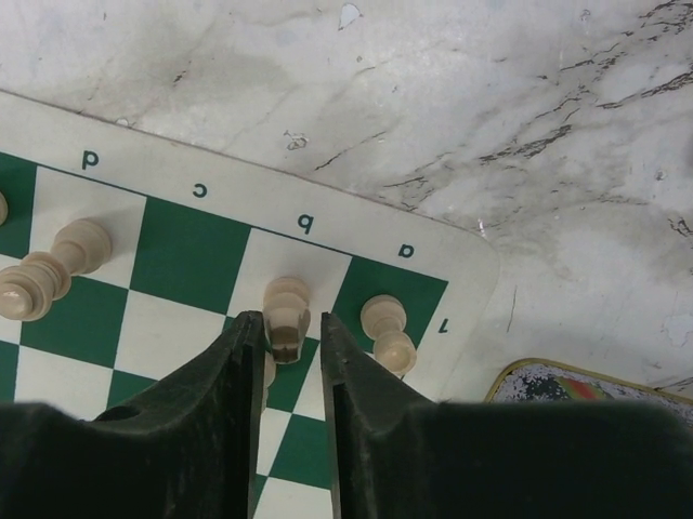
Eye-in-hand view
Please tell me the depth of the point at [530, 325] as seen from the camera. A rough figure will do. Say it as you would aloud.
Nineteen centimetres.
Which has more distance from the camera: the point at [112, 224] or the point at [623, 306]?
The point at [623, 306].
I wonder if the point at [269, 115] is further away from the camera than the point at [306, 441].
No.
